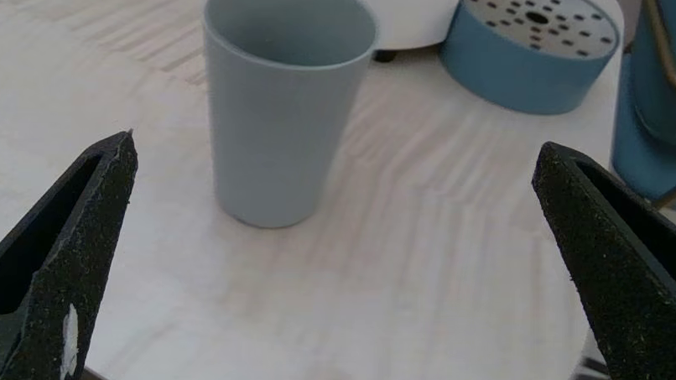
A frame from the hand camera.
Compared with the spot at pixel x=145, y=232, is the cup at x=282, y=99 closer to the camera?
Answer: Yep
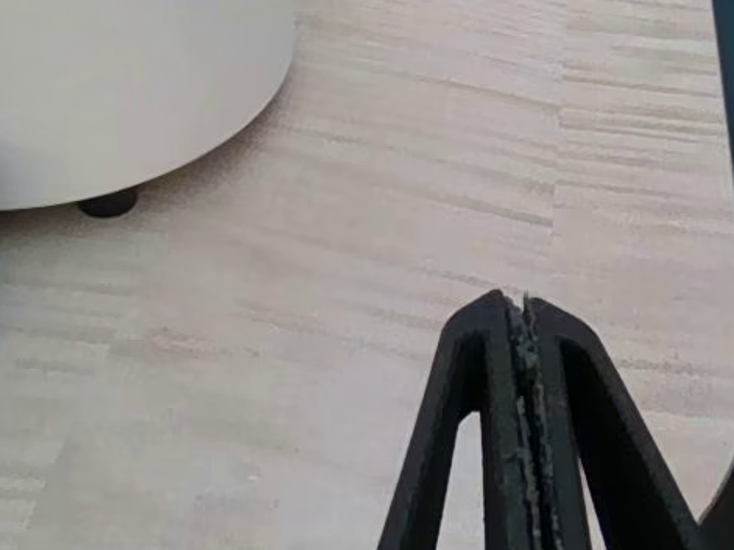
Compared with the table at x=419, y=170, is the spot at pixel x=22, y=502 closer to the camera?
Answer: Yep
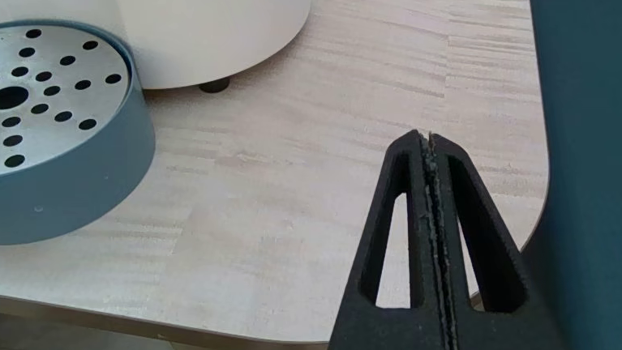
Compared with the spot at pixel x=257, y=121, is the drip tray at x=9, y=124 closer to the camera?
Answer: Yep
